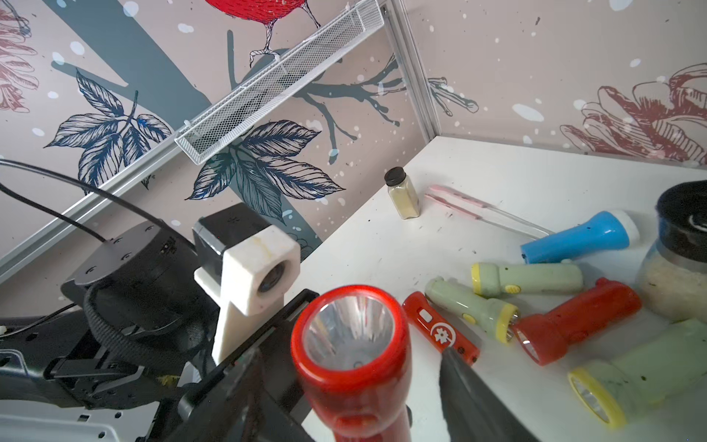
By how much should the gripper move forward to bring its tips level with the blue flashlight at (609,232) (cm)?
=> Approximately 20.4 centimetres
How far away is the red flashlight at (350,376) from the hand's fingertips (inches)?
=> Approximately 0.6 inches
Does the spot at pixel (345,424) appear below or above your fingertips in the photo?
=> Below
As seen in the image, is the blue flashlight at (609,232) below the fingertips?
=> No
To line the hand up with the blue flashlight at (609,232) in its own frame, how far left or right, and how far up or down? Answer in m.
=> 0.314 metres right, then 0.061 metres down
